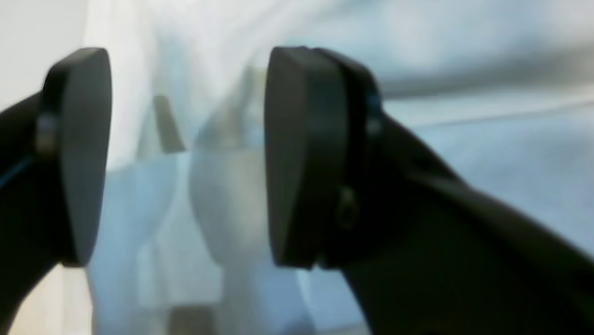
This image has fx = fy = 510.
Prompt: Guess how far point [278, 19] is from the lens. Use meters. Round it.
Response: Its depth is about 0.16 m.

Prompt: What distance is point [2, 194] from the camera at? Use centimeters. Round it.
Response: Depth: 7 cm.

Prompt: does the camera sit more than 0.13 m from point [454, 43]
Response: Yes.

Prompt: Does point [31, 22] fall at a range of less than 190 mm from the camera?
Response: Yes.

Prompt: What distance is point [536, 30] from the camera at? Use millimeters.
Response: Around 179 mm.

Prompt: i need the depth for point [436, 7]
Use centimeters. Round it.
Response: Depth: 17 cm.

